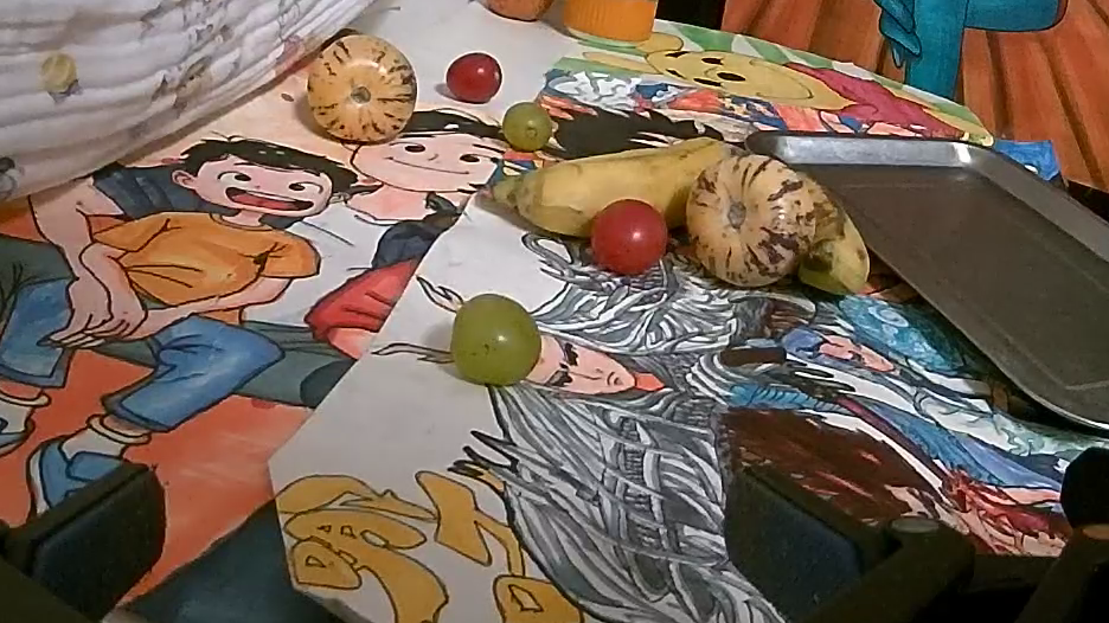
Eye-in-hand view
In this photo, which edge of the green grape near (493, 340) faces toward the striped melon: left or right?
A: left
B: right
B

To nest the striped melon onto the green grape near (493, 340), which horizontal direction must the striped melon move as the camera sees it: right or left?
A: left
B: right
A

